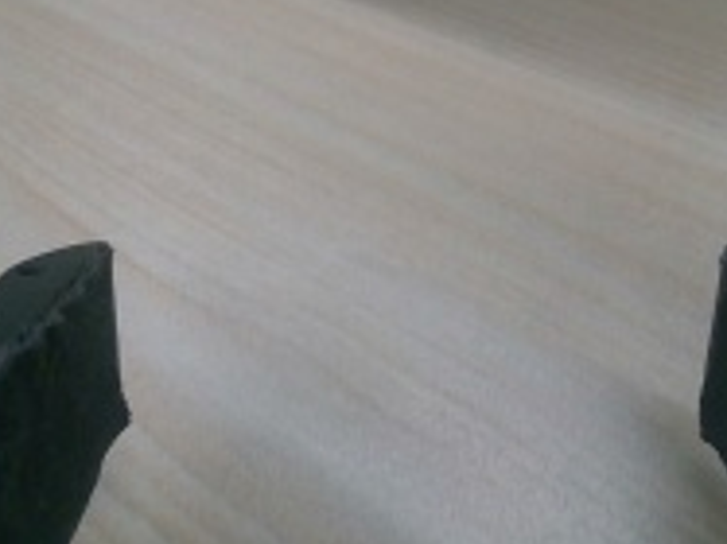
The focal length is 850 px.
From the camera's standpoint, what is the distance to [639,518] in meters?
0.11

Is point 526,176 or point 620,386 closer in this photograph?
point 620,386

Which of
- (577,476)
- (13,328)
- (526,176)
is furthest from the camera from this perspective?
(526,176)

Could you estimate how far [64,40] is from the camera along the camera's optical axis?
0.554ft

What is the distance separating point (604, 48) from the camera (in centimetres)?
15.4

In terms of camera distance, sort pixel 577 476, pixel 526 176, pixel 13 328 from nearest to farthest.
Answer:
1. pixel 13 328
2. pixel 577 476
3. pixel 526 176

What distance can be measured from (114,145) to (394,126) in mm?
51

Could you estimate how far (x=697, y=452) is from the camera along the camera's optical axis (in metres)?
0.11

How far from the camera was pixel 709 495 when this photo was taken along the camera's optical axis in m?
0.11

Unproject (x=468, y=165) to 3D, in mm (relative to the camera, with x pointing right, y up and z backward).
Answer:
(17, 18, -143)

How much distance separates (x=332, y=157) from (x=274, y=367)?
0.133ft

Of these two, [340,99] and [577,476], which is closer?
[577,476]

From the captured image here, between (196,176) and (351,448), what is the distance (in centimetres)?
5.7

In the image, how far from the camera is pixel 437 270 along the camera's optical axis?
133 mm

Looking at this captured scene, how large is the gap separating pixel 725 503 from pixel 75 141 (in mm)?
121

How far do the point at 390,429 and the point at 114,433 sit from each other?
3.8cm

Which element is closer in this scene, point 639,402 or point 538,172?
point 639,402

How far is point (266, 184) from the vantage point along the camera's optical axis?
0.14 m

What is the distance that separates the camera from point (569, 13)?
0.522ft

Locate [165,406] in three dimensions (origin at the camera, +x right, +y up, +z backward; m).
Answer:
(-0.029, -0.020, -0.125)

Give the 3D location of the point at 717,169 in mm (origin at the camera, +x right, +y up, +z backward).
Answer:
(57, 17, -137)

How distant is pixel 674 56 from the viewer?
151 mm

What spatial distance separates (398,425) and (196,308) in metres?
0.04
